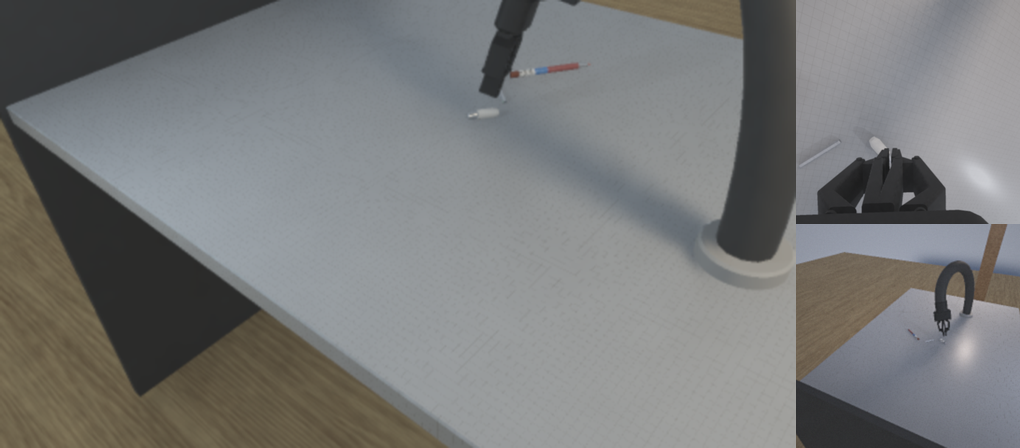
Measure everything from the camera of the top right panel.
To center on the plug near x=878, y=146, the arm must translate left.
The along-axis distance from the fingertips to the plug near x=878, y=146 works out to 2.5 centimetres.
